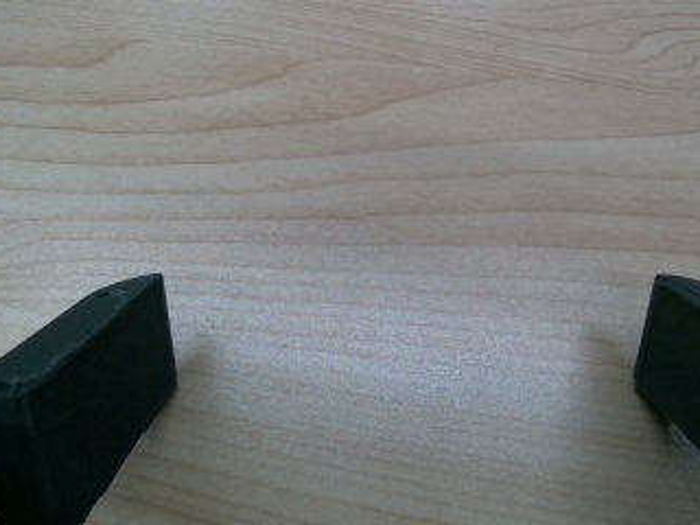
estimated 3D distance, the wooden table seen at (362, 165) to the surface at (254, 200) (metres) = 0.03
